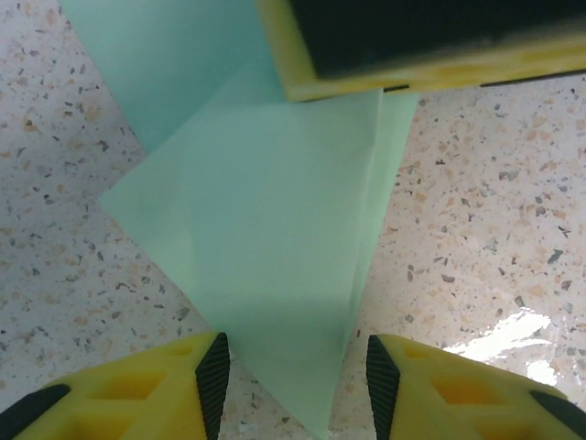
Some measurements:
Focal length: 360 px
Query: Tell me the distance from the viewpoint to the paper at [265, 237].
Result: Roughly 112mm
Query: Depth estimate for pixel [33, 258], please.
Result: Roughly 111mm
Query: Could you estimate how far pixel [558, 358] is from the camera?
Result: Roughly 107mm
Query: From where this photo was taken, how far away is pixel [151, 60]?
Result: Roughly 116mm
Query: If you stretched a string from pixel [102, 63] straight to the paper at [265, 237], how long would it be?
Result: Roughly 78mm
